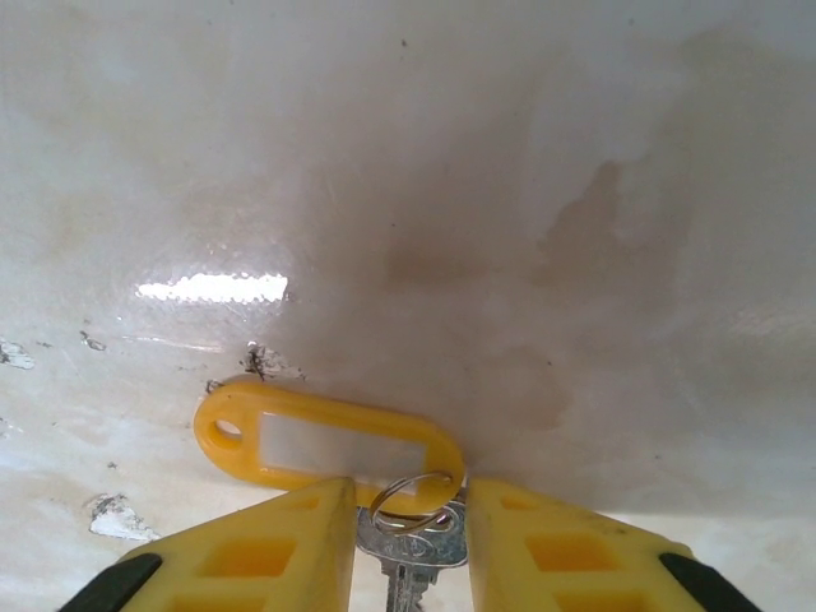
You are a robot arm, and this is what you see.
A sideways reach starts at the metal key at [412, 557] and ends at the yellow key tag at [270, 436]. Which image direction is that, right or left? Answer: left
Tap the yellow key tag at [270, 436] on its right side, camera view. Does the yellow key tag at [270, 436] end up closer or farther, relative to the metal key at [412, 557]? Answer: farther
